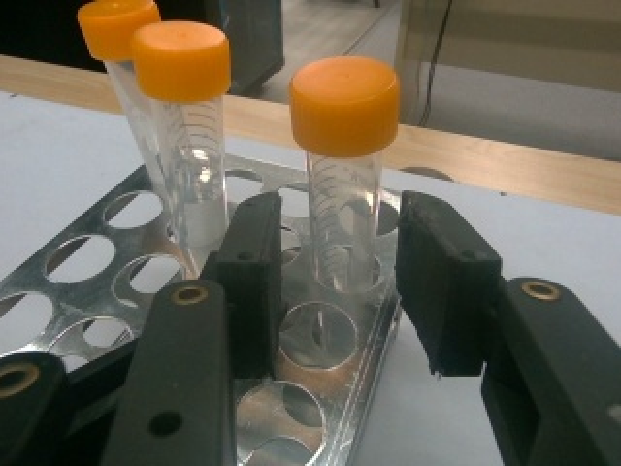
Prompt: How far away from the viewer does pixel 488,305 sit?
Response: Approximately 3.0 inches

Prompt: which one closer to camera, pixel 98,265 or pixel 410,30?
Response: Pixel 98,265

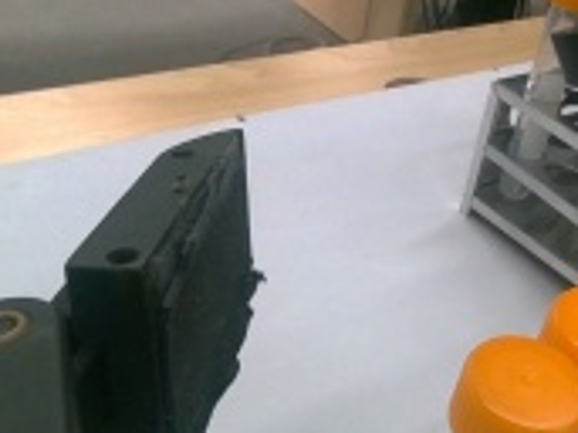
Prompt: How far away from the viewer does pixel 322,35 sit?
Response: Approximately 88.7 inches

Prompt: which one closer to camera, pixel 18,170 or pixel 38,103?
Response: Pixel 18,170

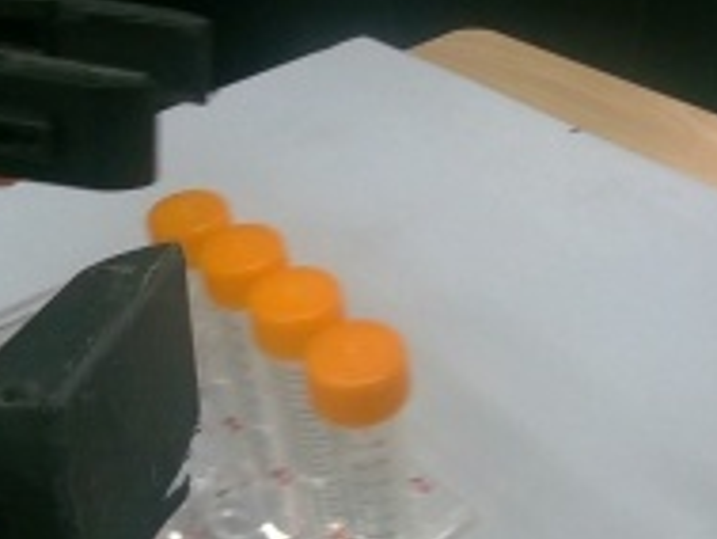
Prompt: How far away from the viewer does pixel 472,339 sit?
Response: Approximately 13.4 inches

Prompt: which one closer to camera, pixel 70,392 or pixel 36,104?
Response: Pixel 70,392

